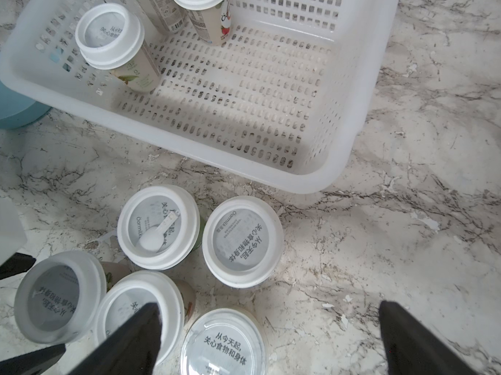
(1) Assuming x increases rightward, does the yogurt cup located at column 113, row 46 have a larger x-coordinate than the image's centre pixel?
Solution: no
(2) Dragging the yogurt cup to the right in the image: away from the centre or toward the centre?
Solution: toward the centre
